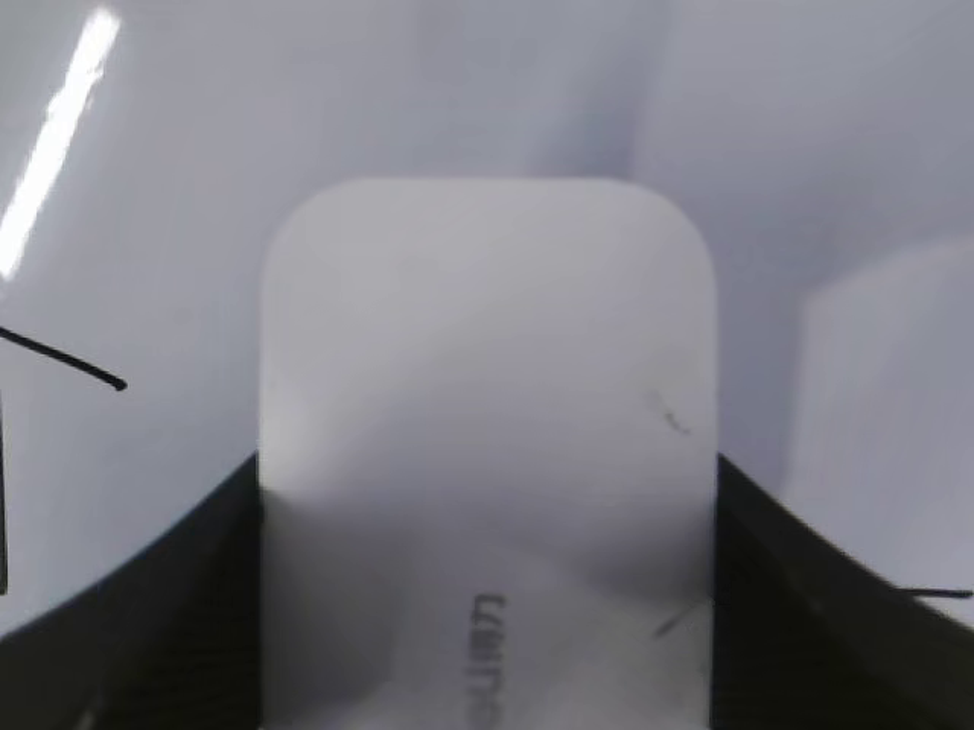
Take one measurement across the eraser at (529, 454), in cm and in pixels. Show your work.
Actual span ≈ 6.0 cm
Opposite edges: (259, 454), (716, 454)
Span in pixels = 716 − 259 = 457 px
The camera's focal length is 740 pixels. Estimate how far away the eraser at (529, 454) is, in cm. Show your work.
Distance from the camera = focal length × actual span ÷ span in pixels = 740 × 6.0 ÷ 457 = 9.7 cm
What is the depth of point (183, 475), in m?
0.19
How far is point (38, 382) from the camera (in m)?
0.18
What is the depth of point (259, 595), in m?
0.10
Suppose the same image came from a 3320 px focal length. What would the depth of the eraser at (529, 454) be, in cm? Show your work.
Distance from the camera = focal length × actual span ÷ span in pixels = 3320 × 6.0 ÷ 457 = 43.6 cm
